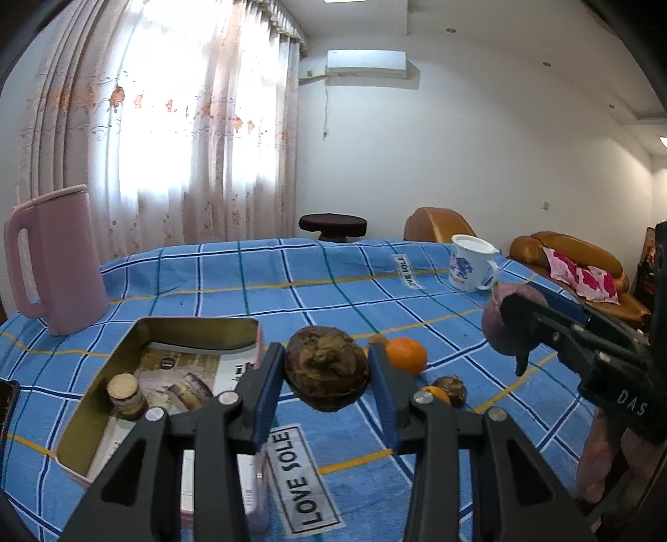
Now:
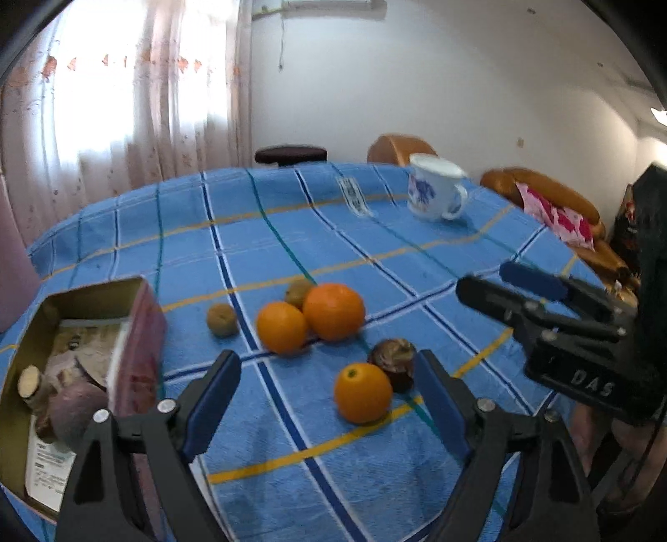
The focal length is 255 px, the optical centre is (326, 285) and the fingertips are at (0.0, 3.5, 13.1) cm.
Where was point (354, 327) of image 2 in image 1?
[420, 368]
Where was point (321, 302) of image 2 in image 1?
[398, 350]
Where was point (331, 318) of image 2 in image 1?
[406, 361]
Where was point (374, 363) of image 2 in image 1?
[439, 388]
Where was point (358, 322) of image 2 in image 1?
[423, 365]
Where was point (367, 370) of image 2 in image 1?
[436, 391]
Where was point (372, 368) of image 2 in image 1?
[439, 390]
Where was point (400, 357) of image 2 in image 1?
[453, 386]
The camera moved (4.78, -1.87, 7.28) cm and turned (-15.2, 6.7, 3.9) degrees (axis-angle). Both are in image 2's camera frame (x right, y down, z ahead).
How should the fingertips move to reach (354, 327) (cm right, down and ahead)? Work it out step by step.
In image 1: (420, 368)
Lens distortion: too large to triangulate
Depth: about 18.3 cm
Right of the camera = (x - centre x) * depth / focal length = (354 - 326) * 18.3 / 255 = 2.0 cm
Down from the camera = (y - centre y) * depth / focal length = (327 - 285) * 18.3 / 255 = 3.0 cm
Offset = (right, down, depth) - fingertips = (2.0, 3.0, 18.3) - (0.0, 3.5, 13.1) = (2.0, -0.5, 5.2) cm
Between the fingers? no
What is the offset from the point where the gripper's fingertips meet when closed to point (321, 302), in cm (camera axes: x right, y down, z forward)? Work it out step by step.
In image 1: (398, 350)
Lens distortion: too large to triangulate
Depth: about 18.1 cm
Right of the camera = (x - centre x) * depth / focal length = (321 - 326) * 18.1 / 255 = -0.4 cm
Down from the camera = (y - centre y) * depth / focal length = (302 - 285) * 18.1 / 255 = 1.2 cm
Offset = (right, down, depth) - fingertips = (-0.4, 1.2, 18.1) - (0.0, 3.5, 13.1) = (-0.4, -2.3, 5.0) cm
Between the fingers? no
